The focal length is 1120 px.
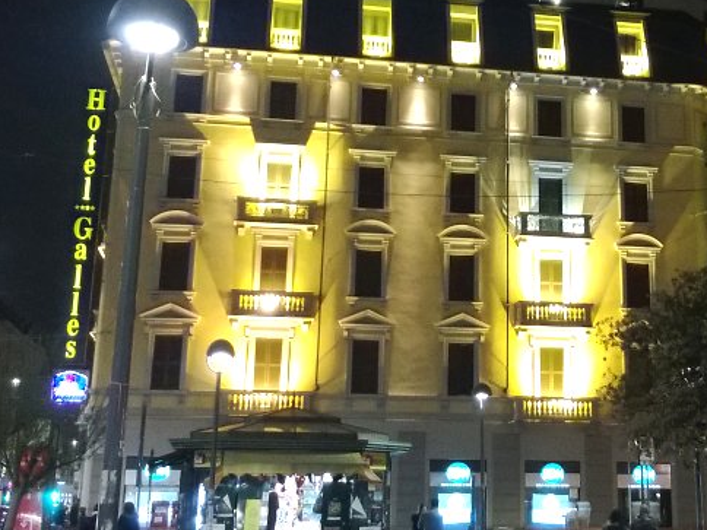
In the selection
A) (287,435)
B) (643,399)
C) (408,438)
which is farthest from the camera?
(408,438)

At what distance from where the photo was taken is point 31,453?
2662 centimetres

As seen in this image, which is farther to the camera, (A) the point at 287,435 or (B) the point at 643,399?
(A) the point at 287,435

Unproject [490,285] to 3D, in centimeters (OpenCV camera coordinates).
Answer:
(468, 71, 3828)

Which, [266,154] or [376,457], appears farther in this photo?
[266,154]

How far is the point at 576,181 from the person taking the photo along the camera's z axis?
3933cm

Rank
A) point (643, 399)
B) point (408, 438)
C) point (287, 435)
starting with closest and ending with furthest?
point (643, 399) < point (287, 435) < point (408, 438)

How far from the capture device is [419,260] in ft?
126

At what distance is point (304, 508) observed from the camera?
29154 millimetres

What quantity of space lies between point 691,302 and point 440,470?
69.7 feet

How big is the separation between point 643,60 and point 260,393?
18207 millimetres

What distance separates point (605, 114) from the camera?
39721mm

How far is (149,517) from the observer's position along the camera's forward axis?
35.7 metres

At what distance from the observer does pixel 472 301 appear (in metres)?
38.1

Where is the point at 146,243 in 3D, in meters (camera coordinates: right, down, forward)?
(-6.71, -0.74, 37.75)

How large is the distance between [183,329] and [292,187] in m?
5.91

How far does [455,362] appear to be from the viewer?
3765 cm

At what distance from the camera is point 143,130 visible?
10302 mm

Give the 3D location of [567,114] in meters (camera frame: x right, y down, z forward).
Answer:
(7.69, -5.42, 39.64)

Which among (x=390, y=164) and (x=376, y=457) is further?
(x=390, y=164)

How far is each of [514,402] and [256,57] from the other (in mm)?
14533

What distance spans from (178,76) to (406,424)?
45.8 ft

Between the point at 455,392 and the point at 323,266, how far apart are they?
239 inches
